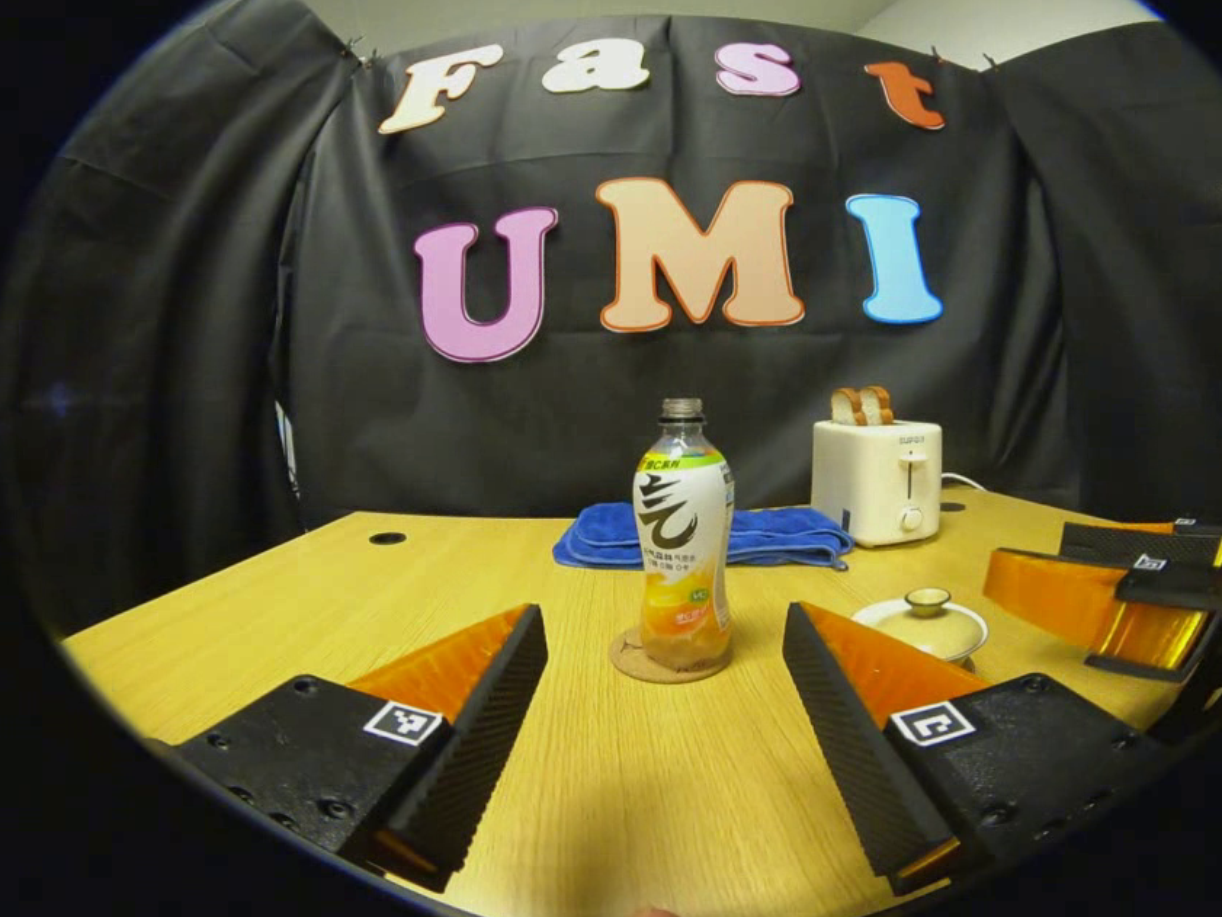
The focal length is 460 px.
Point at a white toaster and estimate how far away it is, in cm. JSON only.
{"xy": [873, 461], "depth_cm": 49.4}
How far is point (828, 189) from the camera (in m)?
0.804
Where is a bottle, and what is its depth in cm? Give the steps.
Position in the image: (679, 486)
Edge pixels: (638, 534), (728, 534)
Apparent span = 728 − 638 = 90 px
True span ≈ 5.3 cm
Depth = focal length × true span ÷ apparent span = 460 × 5.3 ÷ 90 = 27.1 cm
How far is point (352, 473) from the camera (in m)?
0.696
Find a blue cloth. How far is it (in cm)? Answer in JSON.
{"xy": [789, 534], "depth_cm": 51.0}
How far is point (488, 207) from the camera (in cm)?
77.0
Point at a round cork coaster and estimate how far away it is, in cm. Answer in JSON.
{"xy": [628, 653], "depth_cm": 29.6}
